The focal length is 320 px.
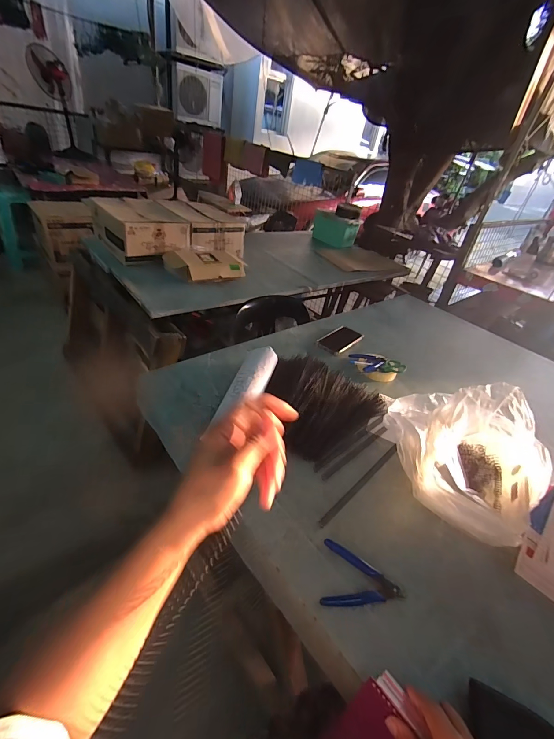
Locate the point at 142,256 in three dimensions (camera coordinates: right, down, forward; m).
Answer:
(-0.635, -0.531, 1.521)

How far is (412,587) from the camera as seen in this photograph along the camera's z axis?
18.38 inches

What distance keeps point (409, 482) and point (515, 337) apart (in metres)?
1.346

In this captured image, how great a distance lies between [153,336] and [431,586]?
1.083 metres

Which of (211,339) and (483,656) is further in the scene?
(211,339)

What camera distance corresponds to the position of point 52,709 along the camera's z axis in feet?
0.779

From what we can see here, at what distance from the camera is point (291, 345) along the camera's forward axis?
93.4 cm

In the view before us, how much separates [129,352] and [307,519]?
1.354 meters

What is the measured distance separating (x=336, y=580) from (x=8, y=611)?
165.3cm

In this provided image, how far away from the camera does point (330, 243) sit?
2559mm

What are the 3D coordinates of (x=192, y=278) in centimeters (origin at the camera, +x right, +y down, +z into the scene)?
(-37.2, -40.3, 142.3)

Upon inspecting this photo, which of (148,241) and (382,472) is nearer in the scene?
(382,472)

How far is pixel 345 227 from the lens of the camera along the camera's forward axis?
241.8 centimetres

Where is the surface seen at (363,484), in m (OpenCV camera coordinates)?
(0.157, 0.208, 0.584)

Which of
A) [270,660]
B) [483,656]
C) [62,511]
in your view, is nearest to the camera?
[483,656]

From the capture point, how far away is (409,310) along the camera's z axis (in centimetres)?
128.3

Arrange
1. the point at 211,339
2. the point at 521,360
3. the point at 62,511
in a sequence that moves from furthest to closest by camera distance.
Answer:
the point at 211,339
the point at 62,511
the point at 521,360

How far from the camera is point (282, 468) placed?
0.287m

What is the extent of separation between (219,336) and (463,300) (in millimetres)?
1762

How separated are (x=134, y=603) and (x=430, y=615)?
16.06 inches

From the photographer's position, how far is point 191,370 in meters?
0.782

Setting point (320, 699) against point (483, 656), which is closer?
point (483, 656)

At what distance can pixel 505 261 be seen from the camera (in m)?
2.311
